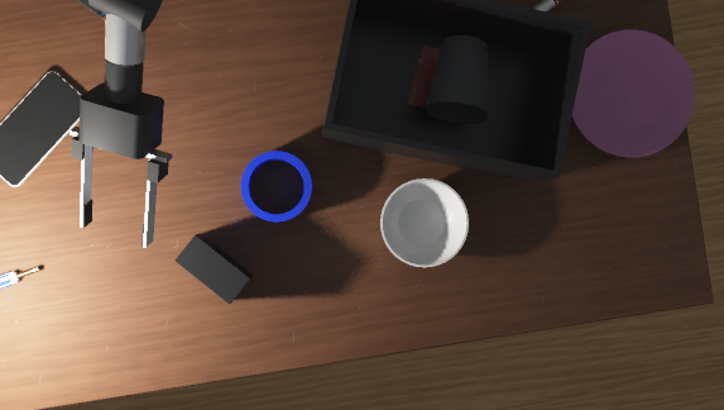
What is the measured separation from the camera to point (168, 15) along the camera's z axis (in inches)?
56.68

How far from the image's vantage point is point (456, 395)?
7.094 feet

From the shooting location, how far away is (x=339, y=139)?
1.408 meters

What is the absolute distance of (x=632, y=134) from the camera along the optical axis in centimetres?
147.2

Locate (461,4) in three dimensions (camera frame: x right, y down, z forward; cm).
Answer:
(12.6, -25.4, 131.5)

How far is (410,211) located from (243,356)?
1.015 feet

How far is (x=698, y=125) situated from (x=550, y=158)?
3.238ft

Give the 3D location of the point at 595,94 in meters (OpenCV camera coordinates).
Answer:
(0.330, -0.156, 1.472)

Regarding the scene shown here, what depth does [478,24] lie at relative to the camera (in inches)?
55.69

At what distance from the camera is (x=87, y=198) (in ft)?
3.941

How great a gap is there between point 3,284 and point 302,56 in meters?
0.521

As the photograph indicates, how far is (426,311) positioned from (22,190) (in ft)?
1.939

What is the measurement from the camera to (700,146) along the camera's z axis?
7.206ft

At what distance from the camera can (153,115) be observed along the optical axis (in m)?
1.120

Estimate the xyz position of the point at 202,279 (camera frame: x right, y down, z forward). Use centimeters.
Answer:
(-21.1, 9.8, 136.3)

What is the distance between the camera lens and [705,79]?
2.198 meters
